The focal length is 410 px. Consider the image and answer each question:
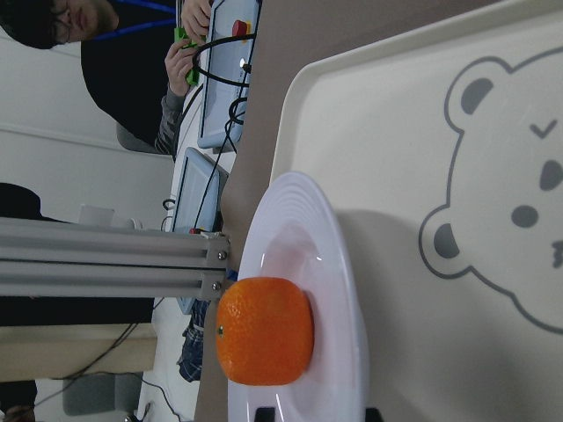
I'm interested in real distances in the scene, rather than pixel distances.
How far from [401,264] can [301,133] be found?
0.147 metres

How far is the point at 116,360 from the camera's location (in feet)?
3.293

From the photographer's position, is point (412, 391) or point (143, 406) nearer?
point (412, 391)

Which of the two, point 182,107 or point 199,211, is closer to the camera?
point 199,211

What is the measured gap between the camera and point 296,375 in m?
0.219

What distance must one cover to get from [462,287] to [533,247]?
37 mm

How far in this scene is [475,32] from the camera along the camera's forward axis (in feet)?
0.625

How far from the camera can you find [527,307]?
0.158 m

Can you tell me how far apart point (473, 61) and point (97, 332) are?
1045 millimetres

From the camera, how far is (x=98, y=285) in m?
0.366

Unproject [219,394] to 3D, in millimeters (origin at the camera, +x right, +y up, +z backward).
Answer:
(-63, -184, -405)

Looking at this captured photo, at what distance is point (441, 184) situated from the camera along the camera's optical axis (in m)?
0.201

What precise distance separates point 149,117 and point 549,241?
1.266m

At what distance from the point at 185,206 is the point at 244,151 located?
1.550 ft

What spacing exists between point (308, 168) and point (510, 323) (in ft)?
0.589

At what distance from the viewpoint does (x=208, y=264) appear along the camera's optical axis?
0.413m

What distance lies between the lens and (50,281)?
0.345 meters

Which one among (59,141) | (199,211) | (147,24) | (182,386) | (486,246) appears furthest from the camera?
(59,141)

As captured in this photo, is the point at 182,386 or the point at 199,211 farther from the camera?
the point at 182,386

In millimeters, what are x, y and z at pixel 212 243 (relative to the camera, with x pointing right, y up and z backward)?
(-71, -34, -413)

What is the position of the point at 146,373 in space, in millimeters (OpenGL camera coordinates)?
(-367, -441, -1096)

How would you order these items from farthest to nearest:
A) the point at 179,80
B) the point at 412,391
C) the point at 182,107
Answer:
the point at 182,107
the point at 179,80
the point at 412,391

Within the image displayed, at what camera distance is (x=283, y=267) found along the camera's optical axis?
0.845 feet
